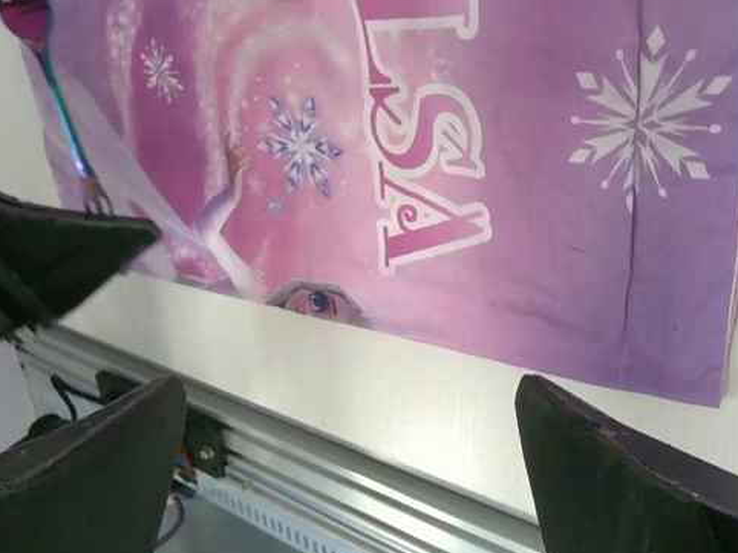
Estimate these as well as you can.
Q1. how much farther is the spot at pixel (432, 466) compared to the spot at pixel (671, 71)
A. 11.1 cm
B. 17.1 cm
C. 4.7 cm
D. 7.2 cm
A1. B. 17.1 cm

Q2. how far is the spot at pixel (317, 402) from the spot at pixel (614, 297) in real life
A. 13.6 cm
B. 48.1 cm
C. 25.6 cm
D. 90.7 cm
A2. C. 25.6 cm

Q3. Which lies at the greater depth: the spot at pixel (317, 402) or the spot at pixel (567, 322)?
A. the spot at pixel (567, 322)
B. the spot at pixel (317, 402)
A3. B. the spot at pixel (317, 402)

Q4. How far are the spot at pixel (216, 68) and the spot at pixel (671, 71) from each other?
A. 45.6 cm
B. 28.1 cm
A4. B. 28.1 cm

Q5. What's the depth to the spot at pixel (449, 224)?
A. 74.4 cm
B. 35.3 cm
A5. B. 35.3 cm

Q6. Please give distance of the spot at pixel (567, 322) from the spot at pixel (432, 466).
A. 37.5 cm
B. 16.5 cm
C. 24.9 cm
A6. B. 16.5 cm

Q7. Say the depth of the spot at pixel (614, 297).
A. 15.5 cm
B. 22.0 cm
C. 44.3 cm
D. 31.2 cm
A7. D. 31.2 cm

